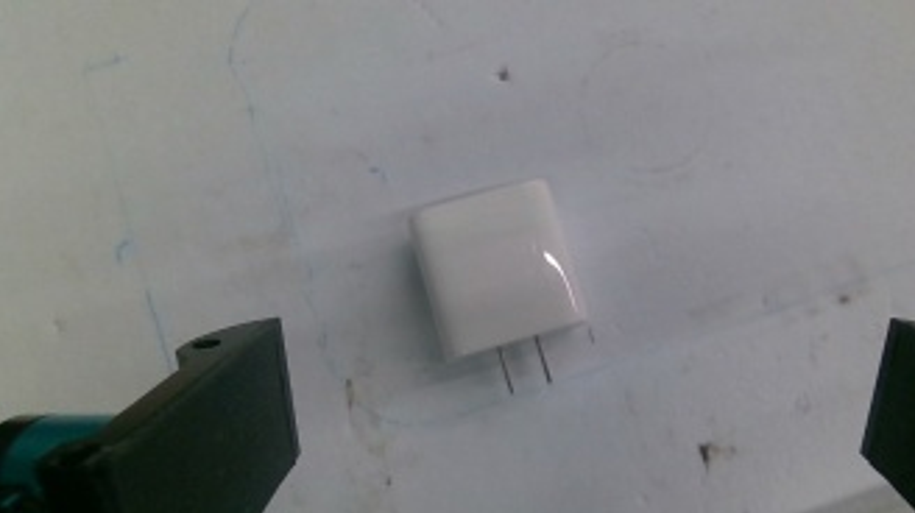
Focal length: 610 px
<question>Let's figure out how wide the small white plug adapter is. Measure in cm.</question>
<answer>4.5</answer>
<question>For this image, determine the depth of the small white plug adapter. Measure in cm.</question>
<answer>18.9</answer>
